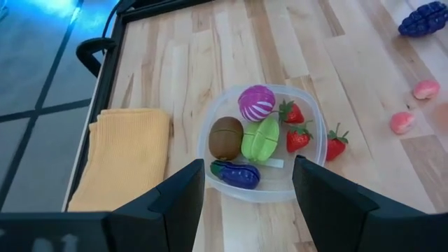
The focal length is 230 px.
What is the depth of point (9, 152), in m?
1.634
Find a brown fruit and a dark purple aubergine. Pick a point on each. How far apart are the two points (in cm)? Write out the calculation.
Brown fruit: at (226, 131), depth ≈ 31.9 cm
Dark purple aubergine: at (240, 175), depth ≈ 30.2 cm
Gap in the image plane ≈ 6.0 cm
Depth gap = 31.9 − 30.2 = 1.7 cm
Total distance = √(gap in the image plane² + depth gap²) = √(6.0² + 1.7²) = 6.2 cm
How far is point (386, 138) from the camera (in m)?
0.322
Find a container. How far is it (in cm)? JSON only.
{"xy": [291, 94], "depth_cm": 33.8}
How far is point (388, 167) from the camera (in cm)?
30.4
